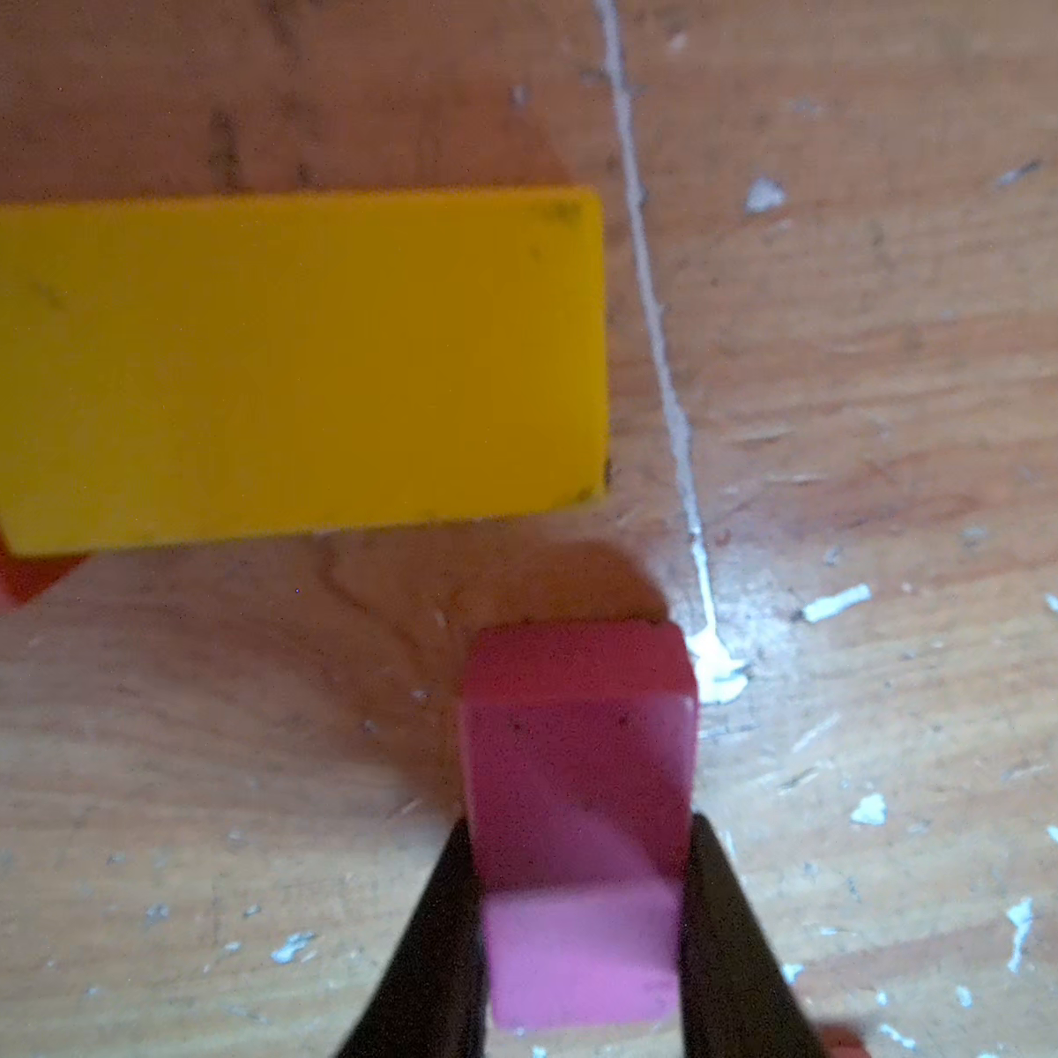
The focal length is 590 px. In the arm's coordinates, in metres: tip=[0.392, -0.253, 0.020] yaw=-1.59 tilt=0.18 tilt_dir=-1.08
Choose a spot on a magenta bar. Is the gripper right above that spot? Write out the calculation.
Magenta bar: at (577, 731)
Going straight down, the gripper lands at: (586, 846)
Gap right in the image ≈ -0.004 m
Gap up in the image ≈ 0.035 m
Image right, in the arm's axes = (cos(yaw), sin(yaw)) = (cos(-1.59), sin(-1.59)) = (-0.019, -1.000)
Image up, in the arm's axes = (-sin(yaw), cos(yaw)) = (1.000, -0.019)
Move = gap right × image right + gap up × image up = -0.004 × (-0.019, -1.000) + 0.035 × (1.000, -0.019) = (0.035, 0.003) m
Goal = tip + move = (0.392, -0.253) + (0.035, 0.003) = (0.427, -0.250) m
Length of the move = √(0.035² + 0.003²) = 0.035 m
Lined up (within 0.02 m)? 0.035 ≥ 0.02, so no
